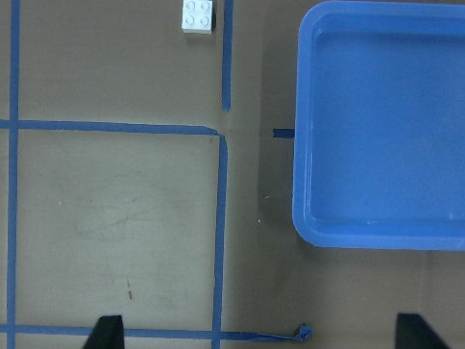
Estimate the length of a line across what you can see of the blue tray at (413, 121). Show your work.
Actual size ≈ 26.4 cm
Edge pixels: (411, 248), (418, 4)
Size in pixels = √((418 − 411)² + (248 − 4)²) = 244 px
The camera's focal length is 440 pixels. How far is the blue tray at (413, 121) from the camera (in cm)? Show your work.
Depth = focal length × actual size / size in pixels = 440 × 26.4 / 244 = 47.6 cm
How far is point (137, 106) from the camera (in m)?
0.51
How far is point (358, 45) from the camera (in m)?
0.51
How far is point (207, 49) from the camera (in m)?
0.51
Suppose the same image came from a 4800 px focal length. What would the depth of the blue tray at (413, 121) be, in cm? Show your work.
Depth = focal length × actual size / size in pixels = 4800 × 26.4 / 244 = 519.3 cm
